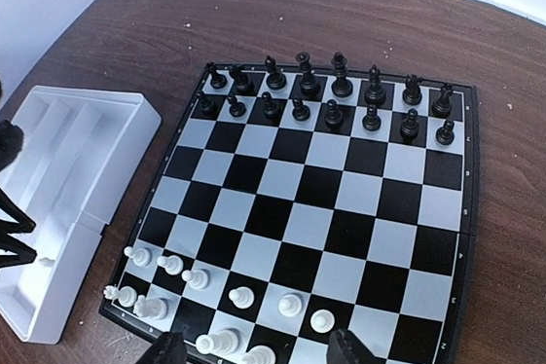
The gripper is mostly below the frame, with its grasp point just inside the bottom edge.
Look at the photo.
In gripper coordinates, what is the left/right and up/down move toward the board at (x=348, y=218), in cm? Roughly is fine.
right 7 cm, down 4 cm
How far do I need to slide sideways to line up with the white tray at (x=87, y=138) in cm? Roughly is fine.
left 21 cm
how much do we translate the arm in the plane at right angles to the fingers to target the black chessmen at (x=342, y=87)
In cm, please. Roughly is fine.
right 8 cm, up 5 cm
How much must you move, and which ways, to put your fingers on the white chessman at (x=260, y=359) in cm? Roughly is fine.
right 0 cm, down 9 cm, forward 6 cm
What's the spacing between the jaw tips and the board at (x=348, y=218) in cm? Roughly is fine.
16 cm
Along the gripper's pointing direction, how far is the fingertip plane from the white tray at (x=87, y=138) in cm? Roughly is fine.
30 cm
